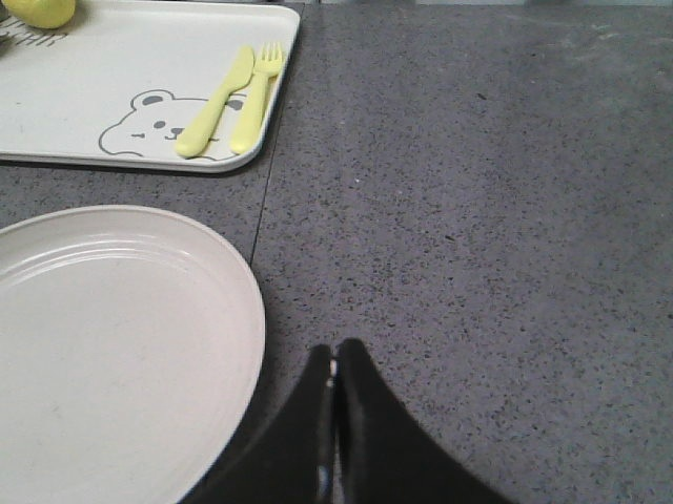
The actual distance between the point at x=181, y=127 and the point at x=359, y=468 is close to 388 millimetres.
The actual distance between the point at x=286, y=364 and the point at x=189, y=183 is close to 167 millimetres.
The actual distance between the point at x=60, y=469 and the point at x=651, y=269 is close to 335 millimetres.
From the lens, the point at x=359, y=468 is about 69 millimetres away.
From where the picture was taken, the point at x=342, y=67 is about 492 millimetres away.
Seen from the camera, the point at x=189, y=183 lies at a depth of 375 millimetres.
